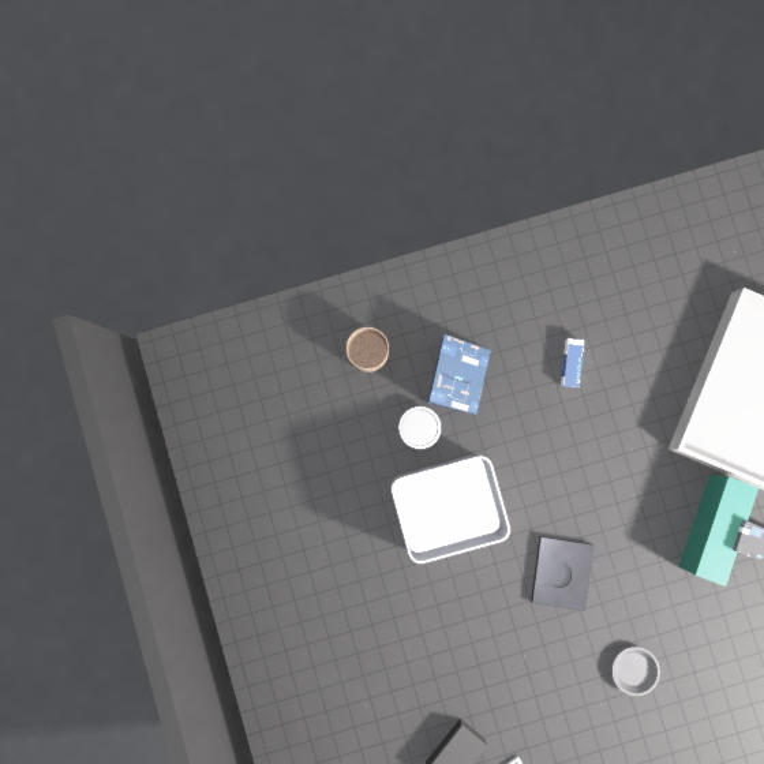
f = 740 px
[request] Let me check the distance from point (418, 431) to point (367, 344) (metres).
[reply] 0.143
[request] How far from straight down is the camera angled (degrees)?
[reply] 4
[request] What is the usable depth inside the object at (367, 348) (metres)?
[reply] 0.044
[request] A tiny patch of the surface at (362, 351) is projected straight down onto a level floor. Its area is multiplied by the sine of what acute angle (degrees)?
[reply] 90
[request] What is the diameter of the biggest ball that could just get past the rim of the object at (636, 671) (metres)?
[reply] 0.059
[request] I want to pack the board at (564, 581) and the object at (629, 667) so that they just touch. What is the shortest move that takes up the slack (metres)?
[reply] 0.072
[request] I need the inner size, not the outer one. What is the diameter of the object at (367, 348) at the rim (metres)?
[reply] 0.055
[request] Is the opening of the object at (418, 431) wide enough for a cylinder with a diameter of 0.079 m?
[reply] no
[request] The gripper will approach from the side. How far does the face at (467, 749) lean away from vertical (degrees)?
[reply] 90
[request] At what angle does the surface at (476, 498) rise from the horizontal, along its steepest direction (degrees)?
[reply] 0
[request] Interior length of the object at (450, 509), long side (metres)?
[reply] 0.131
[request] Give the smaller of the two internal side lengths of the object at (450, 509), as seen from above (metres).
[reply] 0.109
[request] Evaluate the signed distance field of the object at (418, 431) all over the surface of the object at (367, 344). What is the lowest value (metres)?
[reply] 0.072
